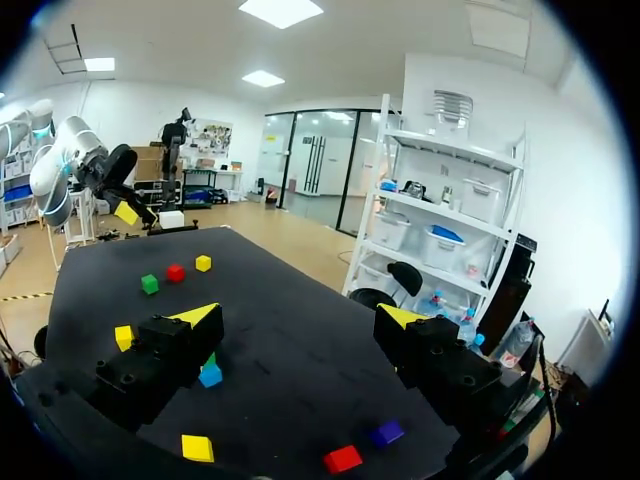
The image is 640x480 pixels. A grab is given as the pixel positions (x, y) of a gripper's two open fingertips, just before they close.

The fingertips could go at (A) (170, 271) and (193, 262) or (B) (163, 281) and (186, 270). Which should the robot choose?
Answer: B

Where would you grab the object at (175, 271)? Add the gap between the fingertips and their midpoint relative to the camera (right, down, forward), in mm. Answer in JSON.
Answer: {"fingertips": [[164, 277], [187, 275]], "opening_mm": 61, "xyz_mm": [-310, 108, 434]}

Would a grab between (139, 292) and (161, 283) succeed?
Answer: Yes

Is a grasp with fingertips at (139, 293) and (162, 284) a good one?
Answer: Yes

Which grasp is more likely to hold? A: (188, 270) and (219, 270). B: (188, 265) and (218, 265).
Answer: B

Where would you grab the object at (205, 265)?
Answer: [[193, 266], [214, 266]]

